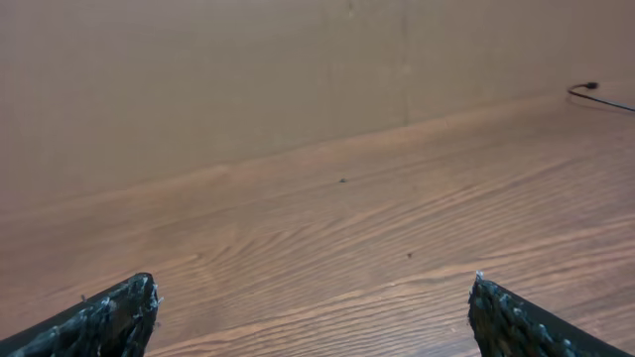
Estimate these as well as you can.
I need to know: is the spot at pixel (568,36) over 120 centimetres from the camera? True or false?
false
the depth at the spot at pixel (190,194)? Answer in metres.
0.531 metres
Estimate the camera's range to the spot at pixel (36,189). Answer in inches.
22.3 inches
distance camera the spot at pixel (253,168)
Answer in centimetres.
58.3 centimetres
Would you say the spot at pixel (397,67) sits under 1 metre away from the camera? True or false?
true
